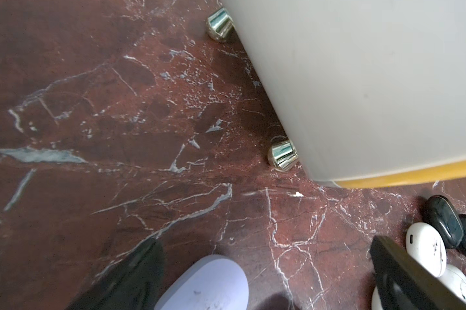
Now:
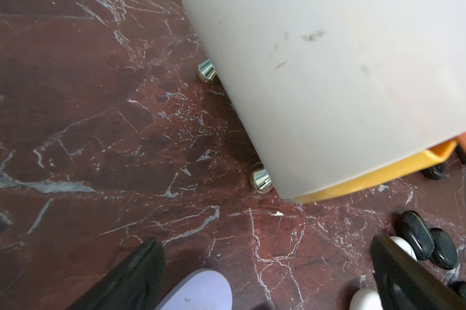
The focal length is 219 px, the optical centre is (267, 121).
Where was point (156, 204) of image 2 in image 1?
[160, 179]
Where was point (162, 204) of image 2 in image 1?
[167, 179]
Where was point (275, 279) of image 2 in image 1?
[293, 265]
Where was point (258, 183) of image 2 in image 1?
[276, 159]
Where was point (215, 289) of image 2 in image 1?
[228, 279]
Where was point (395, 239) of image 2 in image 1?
[421, 226]
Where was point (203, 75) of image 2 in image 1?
[214, 30]
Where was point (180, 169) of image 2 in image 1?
[187, 140]
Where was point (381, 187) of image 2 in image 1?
hidden
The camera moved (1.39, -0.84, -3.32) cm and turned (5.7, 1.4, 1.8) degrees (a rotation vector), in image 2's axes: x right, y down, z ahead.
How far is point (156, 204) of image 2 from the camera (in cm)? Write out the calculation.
Match in image 1: (160, 179)
Lens distortion: small, but non-square pixels can throw off triangulation
Depth by eye ≈ 18.1 cm
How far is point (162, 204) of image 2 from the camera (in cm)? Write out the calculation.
Match in image 1: (167, 179)
Lens distortion: small, but non-square pixels can throw off triangulation
Depth by eye ≈ 18.3 cm
